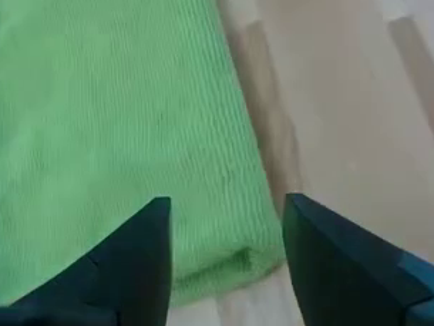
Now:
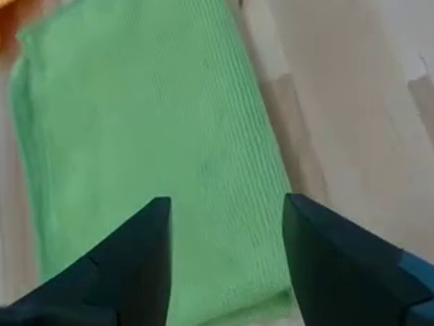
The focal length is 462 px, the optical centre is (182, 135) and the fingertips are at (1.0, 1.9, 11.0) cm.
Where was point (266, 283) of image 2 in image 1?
[219, 244]
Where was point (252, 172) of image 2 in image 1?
[214, 127]
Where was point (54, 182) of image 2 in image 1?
[0, 144]
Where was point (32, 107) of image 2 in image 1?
out of view
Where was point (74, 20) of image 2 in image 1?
out of view
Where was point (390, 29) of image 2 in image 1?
out of view
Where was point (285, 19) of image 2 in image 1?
out of view
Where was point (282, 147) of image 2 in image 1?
[248, 99]
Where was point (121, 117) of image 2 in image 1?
[76, 71]
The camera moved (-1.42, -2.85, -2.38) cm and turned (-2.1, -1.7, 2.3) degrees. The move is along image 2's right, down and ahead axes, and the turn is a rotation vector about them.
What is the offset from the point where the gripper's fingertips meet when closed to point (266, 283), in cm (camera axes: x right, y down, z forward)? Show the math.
Match in image 1: (219, 244)
Lens distortion: small
Without the rotation = (219, 244) rotated by (2.1, 1.7, -2.3) degrees = (236, 225)
Shift in y = 225 − 283 = -58 px
Pixels from centre = 225 − 135 = 90 px
Depth = (focal length × move down − pixels from centre × move ahead) / shift = (462 × (-2.85) − 90 × (-2.38)) / (-58) = (-1316.7 − (-214.2)) / (-58) = -1102.5 / (-58) = 19.0 cm
Right of the camera = (x − centre x) × depth / focal length = (266 − 182) × 19.0 / 462 = 3.5 cm
Down from the camera = (y − centre y) × depth / focal length = (283 − 135) × 19.0 / 462 = 6.1 cm
Offset = (right, down, depth) − fingertips = (3.5, 6.1, 19.0) − (1.0, 1.9, 11.0) = (2.5, 4.2, 8.0) cm
Between the fingers? no
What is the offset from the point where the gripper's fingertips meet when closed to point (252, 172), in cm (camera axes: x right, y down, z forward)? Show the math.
Match in image 1: (214, 127)
Lens distortion: small
Without the rotation = (214, 127) rotated by (2.1, 1.7, -2.3) degrees = (227, 108)
Shift in y = 108 − 172 = -64 px
Pixels from centre = 108 − 135 = -27 px
Depth = (focal length × move down − pixels from centre × move ahead) / shift = (462 × (-2.85) − (-27) × (-2.38)) / (-64) = (-1316.7 − 64.26) / (-64) = -1380.96 / (-64) = 21.6 cm
Right of the camera = (x − centre x) × depth / focal length = (252 − 182) × 21.6 / 462 = 3.3 cm
Down from the camera = (y − centre y) × depth / focal length = (172 − 135) × 21.6 / 462 = 1.7 cm
Offset = (right, down, depth) − fingertips = (3.3, 1.7, 21.6) − (1.0, 1.9, 11.0) = (2.3, -0.2, 10.6) cm
Between the fingers? no
